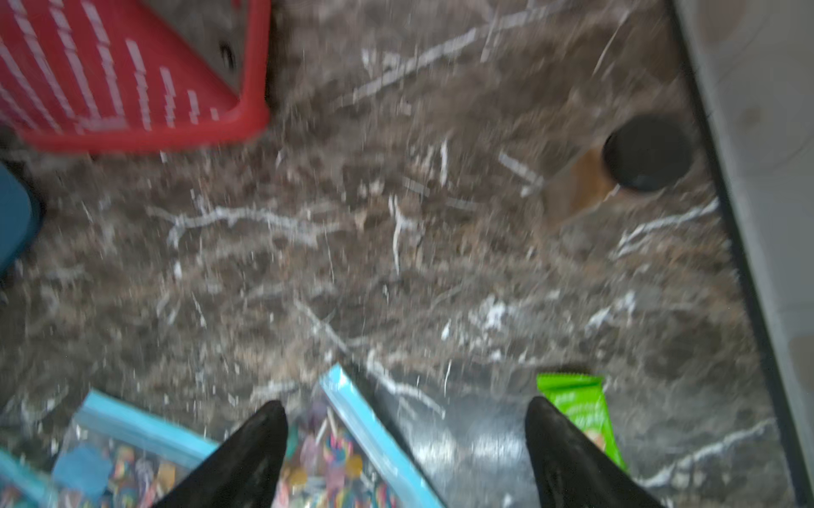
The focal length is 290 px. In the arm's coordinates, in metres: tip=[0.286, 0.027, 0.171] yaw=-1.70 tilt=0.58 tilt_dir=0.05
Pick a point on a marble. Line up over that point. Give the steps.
Marble: pixel (207, 274)
Spot straight below the gripper: (427, 332)
Gap right in the picture ≈ -0.223 m
Gap up in the picture ≈ 0.049 m
Picture right, in the arm's axes = (cos(yaw), sin(yaw)) = (cos(-1.70), sin(-1.70)) = (-0.129, -0.992)
Picture up, in the arm's axes = (-sin(yaw), cos(yaw)) = (0.992, -0.129)
Move = gap right · picture right + gap up · picture up = -0.223 · (-0.129, -0.992) + 0.049 · (0.992, -0.129) = (0.077, 0.215) m
Target = tip + move = (0.286, 0.027) + (0.077, 0.215) = (0.363, 0.242) m
Distance to move = √(0.077² + 0.215²) = 0.228 m
Already lined up (within 0.02 m)? 0.228 ≥ 0.02, so no
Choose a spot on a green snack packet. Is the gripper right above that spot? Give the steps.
Green snack packet: pixel (575, 394)
Spot straight below the gripper: (427, 332)
Gap right in the picture ≈ 0.118 m
Gap up in the picture ≈ -0.040 m
Picture right, in the arm's axes = (cos(yaw), sin(yaw)) = (cos(-1.70), sin(-1.70)) = (-0.129, -0.992)
Picture up, in the arm's axes = (-sin(yaw), cos(yaw)) = (0.992, -0.129)
Move = gap right · picture right + gap up · picture up = 0.118 · (-0.129, -0.992) + (-0.040) · (0.992, -0.129) = (-0.055, -0.112) m
Target = tip + move = (0.286, 0.027) + (-0.055, -0.112) = (0.231, -0.085) m
Distance to move = √((-0.055)² + (-0.112)²) = 0.125 m
Lined up (within 0.02 m)? 0.125 ≥ 0.02, so no
